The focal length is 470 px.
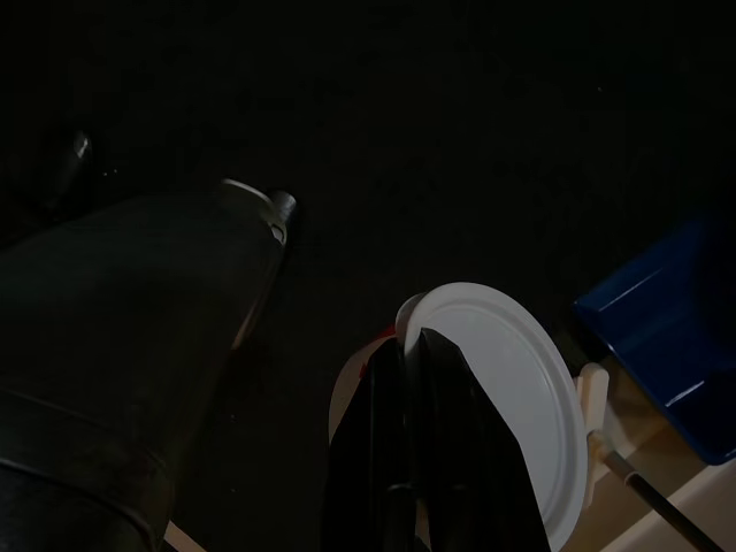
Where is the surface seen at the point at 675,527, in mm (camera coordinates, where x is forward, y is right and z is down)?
(438, 289, 241)

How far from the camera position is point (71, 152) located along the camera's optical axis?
0.62m

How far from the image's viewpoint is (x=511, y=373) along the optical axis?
5.46 inches

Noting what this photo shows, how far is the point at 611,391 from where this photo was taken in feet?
2.06

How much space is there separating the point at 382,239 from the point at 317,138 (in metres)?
0.17

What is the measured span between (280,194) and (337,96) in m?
0.16

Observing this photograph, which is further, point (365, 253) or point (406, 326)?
point (365, 253)

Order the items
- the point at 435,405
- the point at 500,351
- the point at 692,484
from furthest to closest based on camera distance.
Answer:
1. the point at 692,484
2. the point at 500,351
3. the point at 435,405

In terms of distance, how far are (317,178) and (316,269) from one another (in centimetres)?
13.0

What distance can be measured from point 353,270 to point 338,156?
164 millimetres

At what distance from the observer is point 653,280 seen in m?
0.67

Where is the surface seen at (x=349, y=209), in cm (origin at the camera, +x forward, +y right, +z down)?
(67.0, -2.8, -8.7)

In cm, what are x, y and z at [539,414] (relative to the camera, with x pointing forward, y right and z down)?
(13.8, 5.1, 4.3)

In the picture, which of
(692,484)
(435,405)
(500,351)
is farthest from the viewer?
(692,484)

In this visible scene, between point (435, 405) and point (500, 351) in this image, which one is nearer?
point (435, 405)

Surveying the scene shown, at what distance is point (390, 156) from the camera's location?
0.66 m

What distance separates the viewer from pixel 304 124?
65.1 centimetres

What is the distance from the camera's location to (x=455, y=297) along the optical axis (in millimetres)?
129

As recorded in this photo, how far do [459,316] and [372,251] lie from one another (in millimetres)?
549

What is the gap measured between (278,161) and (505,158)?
325 millimetres

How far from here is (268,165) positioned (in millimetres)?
660

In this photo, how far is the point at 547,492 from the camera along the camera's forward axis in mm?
126

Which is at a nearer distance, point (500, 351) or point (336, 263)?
point (500, 351)
